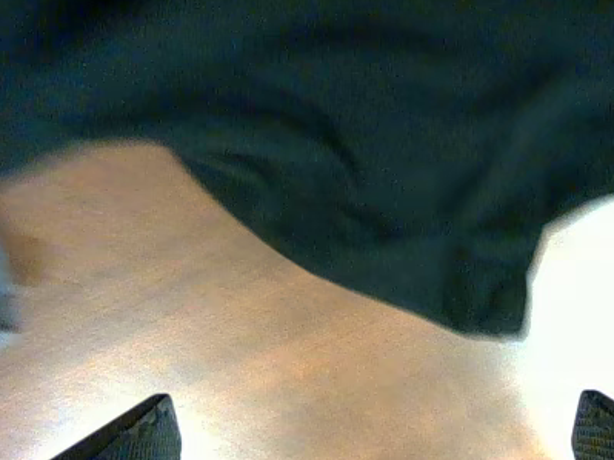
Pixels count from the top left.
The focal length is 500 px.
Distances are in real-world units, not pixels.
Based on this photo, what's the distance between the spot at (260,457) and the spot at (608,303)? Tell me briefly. Close to 27.8 cm.
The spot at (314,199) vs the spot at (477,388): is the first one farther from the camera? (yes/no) no
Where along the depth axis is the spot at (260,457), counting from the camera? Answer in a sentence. The spot at (260,457) sits about 35.8 cm away.
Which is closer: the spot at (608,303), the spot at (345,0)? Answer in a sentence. The spot at (345,0) is the nearer one.
